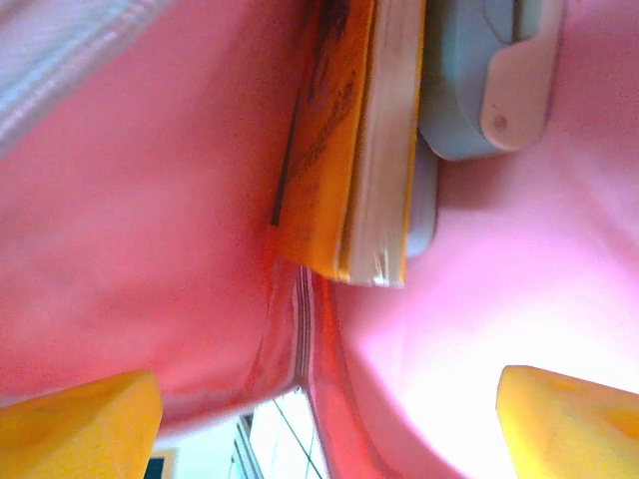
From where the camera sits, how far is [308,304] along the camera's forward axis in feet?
0.880

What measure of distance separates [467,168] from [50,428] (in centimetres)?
20.1

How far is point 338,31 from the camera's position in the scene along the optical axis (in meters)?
0.175

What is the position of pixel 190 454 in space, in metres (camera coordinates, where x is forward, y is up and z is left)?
(0.642, -0.346, 0.212)

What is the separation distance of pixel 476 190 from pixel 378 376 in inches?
5.13

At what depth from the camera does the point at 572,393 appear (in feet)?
0.242

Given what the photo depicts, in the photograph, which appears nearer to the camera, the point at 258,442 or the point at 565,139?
the point at 565,139

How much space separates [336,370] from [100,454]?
0.696ft

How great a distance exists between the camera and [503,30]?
0.167 m

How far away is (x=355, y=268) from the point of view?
0.466 feet

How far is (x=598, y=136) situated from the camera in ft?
0.502

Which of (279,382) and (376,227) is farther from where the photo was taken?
(279,382)

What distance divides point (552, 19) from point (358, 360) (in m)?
0.216

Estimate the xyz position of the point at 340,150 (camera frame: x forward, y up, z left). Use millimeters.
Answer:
(156, 37, -9)

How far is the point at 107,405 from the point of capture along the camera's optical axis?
7.3 cm

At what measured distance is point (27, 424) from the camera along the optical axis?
0.228ft

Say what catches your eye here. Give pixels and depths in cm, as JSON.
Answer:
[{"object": "orange book", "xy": [344, 150], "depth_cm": 15.1}]

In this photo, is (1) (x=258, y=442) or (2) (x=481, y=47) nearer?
(2) (x=481, y=47)
